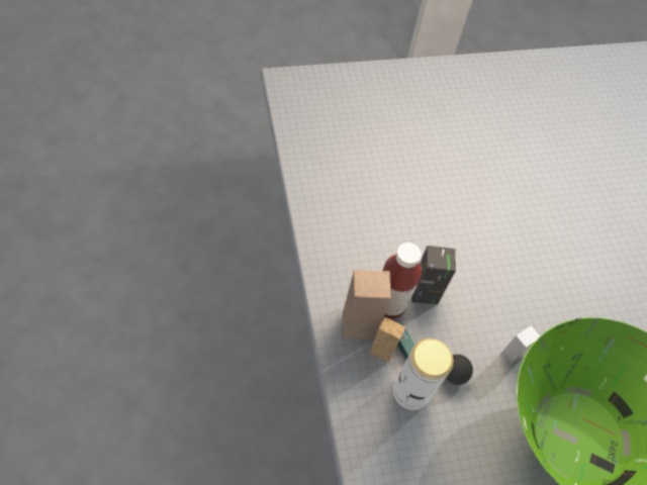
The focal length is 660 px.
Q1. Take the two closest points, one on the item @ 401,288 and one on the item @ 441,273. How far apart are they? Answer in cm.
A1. Approx. 0.9 centimetres.

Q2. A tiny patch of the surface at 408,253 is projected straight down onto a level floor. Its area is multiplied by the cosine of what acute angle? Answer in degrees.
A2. Approx. 0 degrees.

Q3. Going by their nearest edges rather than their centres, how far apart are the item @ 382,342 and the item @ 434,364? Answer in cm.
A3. Approx. 2.6 centimetres.

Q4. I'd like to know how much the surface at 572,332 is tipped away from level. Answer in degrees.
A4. Approx. 63 degrees.

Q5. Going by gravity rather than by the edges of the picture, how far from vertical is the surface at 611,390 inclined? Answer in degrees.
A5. Approx. 32 degrees.

